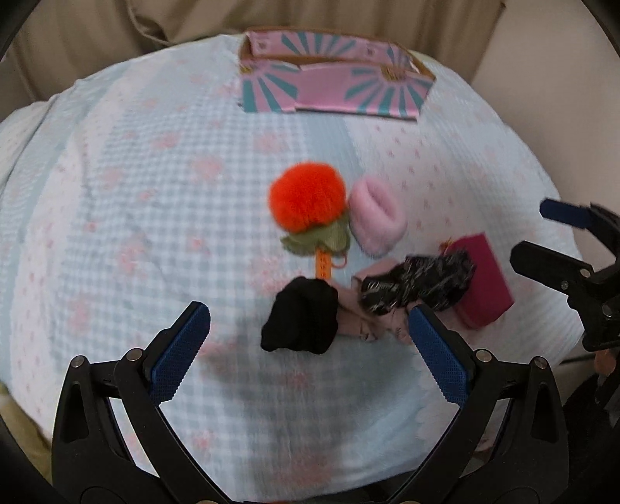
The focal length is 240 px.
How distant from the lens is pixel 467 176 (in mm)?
359

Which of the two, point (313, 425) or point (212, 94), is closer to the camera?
point (313, 425)

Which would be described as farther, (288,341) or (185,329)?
(288,341)

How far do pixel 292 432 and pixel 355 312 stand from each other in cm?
13.3

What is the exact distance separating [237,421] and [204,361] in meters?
0.065

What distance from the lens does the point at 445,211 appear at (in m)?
0.311

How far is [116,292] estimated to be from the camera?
0.197 m

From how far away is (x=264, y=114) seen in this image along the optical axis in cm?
34.6

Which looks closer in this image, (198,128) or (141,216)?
(141,216)

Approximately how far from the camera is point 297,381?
192mm

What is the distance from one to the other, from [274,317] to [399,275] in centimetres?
11.9

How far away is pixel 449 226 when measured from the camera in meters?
0.300

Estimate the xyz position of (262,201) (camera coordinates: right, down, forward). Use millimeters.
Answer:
(-57, -45, 274)

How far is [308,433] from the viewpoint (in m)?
0.168

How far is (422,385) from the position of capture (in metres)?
0.199

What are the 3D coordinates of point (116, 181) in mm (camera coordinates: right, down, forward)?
(-283, -86, 256)

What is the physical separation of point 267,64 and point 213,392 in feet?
1.290

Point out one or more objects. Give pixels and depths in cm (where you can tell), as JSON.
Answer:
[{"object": "pink fluffy ring", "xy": [378, 215]}, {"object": "orange pompom", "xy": [308, 199], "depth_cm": 24.1}]
